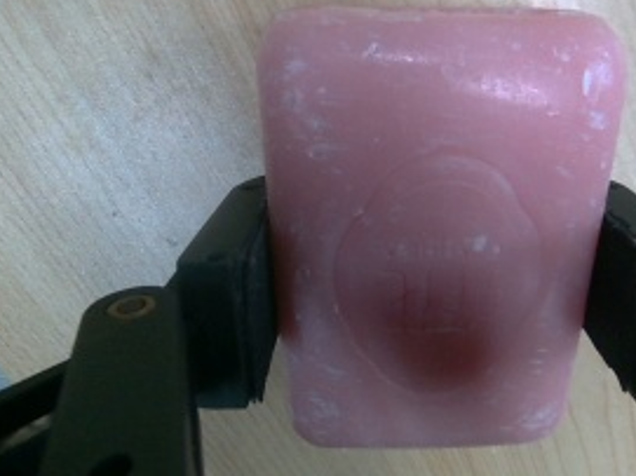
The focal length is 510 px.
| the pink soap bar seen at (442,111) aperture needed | 4.5 cm. |
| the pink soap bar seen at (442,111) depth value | 6.2 cm. |
